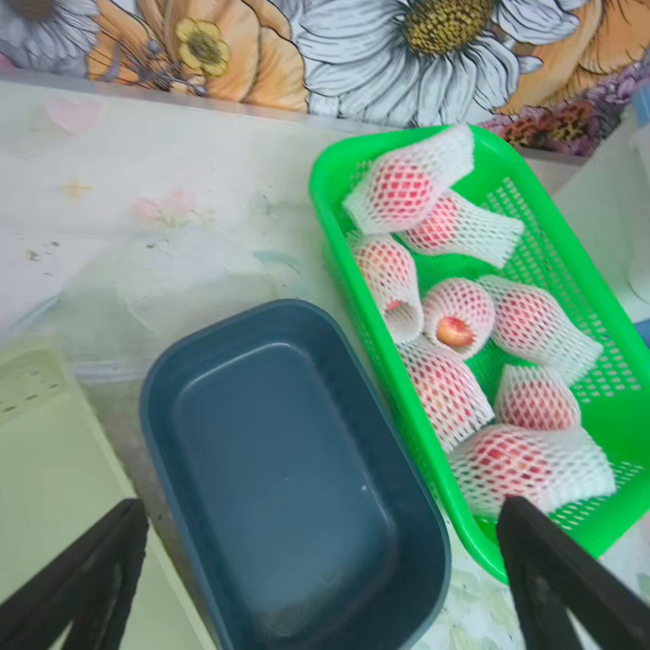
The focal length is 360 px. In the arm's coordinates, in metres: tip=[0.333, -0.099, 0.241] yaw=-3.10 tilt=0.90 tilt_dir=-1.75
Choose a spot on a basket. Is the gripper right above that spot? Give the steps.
Basket: pixel (625, 394)
Going straight down, the gripper lands at: (255, 492)
Error right in the image ≈ 0.347 m
Error up in the image ≈ 0.078 m
Image right, in the arm's axes = (cos(yaw), sin(yaw)) = (cos(-3.10), sin(-3.10)) = (-0.999, -0.042)
Image up, in the arm's axes = (-sin(yaw), cos(yaw)) = (0.042, -0.999)
Move = error right × image right + error up × image up = 0.347 × (-0.999, -0.042) + 0.078 × (0.042, -0.999) = (-0.343, -0.092) m
New position = tip + move = (0.333, -0.099) + (-0.343, -0.092) = (-0.010, -0.191) m
Length of the move = √((-0.343)² + (-0.092)²) = 0.355 m
Lined up (within 0.02 m)? 0.355 ≥ 0.02, so no
